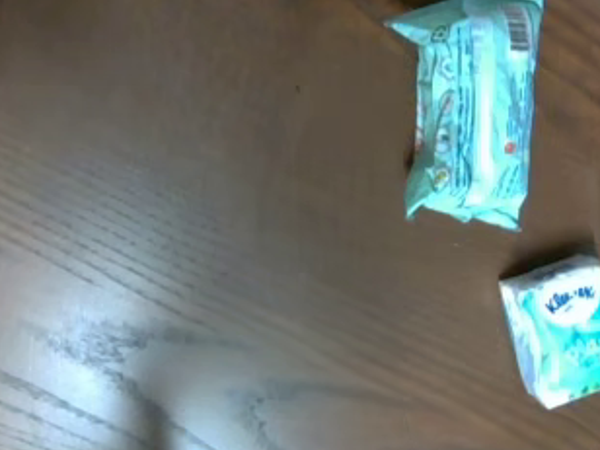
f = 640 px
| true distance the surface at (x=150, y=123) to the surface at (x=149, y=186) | 3.3 centimetres |
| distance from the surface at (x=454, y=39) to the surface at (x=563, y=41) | 7.7 centimetres |
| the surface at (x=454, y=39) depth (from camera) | 31.1 centimetres |
